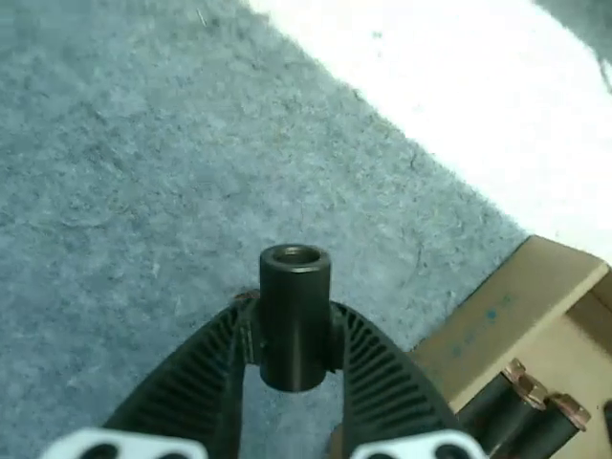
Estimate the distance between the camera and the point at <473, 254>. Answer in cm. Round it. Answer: 22
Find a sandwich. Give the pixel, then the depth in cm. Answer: no sandwich in view
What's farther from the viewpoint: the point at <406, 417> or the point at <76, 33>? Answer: point at <76, 33>
